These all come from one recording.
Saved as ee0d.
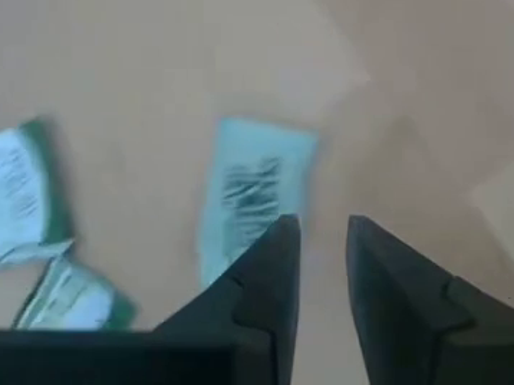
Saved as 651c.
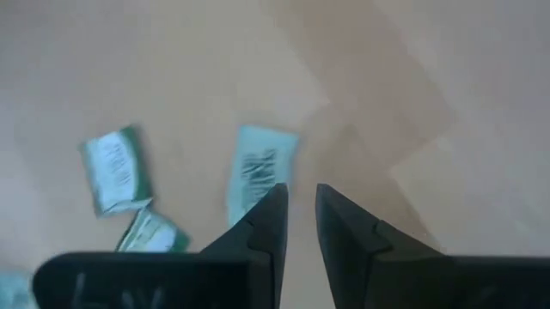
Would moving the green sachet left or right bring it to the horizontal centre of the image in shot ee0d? Right
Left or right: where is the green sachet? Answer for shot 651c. Left
